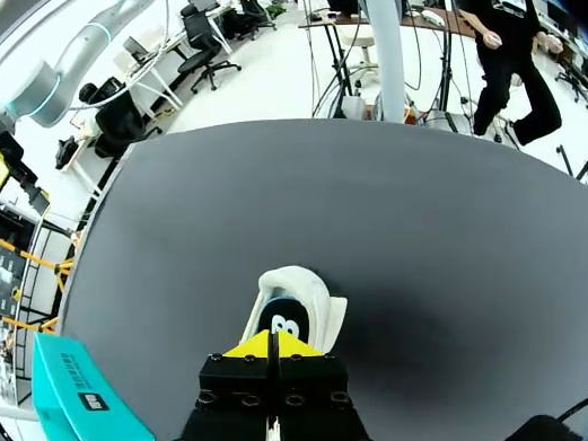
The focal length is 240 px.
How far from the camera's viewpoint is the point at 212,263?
0.372 metres

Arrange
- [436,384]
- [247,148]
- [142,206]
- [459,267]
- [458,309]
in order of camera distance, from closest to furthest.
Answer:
[436,384]
[458,309]
[459,267]
[247,148]
[142,206]

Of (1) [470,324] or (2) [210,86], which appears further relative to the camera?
(2) [210,86]

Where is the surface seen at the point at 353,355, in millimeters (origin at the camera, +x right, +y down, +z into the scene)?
(75, 161, 248)

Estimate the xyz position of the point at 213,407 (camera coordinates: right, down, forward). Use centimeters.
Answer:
(-2.3, 5.6, 5.2)

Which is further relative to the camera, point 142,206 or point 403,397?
point 142,206

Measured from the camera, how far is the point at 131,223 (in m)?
0.506

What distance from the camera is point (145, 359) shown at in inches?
12.77

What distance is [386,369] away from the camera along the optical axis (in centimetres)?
22.8

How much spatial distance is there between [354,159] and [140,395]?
0.587 meters

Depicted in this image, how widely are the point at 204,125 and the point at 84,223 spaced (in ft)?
6.289

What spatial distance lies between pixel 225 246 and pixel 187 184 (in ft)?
0.673

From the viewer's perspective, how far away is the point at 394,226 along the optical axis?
0.308 m

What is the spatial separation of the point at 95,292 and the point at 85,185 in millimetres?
2542

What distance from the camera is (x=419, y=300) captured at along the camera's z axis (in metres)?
0.254

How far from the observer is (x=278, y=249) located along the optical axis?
346 mm

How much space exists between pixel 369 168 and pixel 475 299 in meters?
0.250

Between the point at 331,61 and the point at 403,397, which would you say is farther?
the point at 331,61

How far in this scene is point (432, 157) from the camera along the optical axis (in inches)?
13.21

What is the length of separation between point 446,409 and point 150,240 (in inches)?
23.78

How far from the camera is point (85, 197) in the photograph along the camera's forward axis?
2.033m

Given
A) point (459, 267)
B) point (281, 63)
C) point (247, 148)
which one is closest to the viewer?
point (459, 267)

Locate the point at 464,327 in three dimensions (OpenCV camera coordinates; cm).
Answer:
(21.6, 12.5, 21.8)
